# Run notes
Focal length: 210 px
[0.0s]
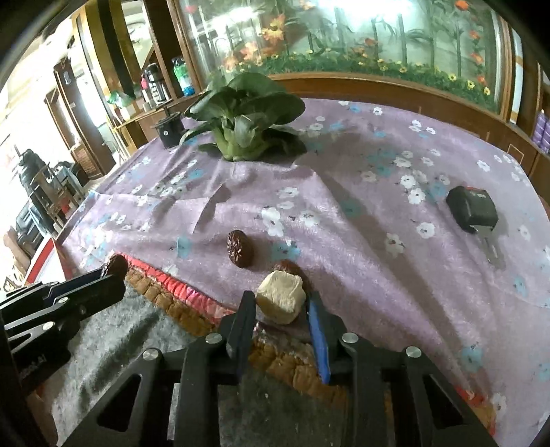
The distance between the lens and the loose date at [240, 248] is 15 cm.
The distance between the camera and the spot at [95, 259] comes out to 20 cm.
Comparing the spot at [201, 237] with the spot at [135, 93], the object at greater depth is the spot at [135, 93].
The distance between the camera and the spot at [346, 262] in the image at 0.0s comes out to 13 cm.
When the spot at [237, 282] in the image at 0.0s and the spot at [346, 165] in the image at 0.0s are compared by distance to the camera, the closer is the spot at [237, 282] in the image at 0.0s.
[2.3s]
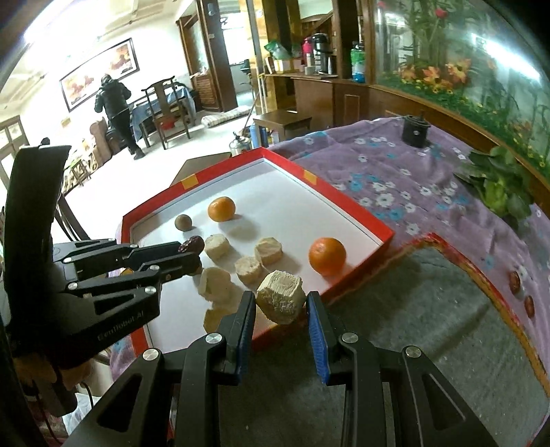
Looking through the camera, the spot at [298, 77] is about 120 cm away.
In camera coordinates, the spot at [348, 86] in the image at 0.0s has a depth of 76 cm.
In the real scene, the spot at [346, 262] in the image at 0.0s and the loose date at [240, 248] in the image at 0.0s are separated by 8 cm, point to point.
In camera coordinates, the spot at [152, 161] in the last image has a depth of 221 cm.
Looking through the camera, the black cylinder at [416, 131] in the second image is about 33 cm away.
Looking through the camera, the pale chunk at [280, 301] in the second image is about 11 cm away.
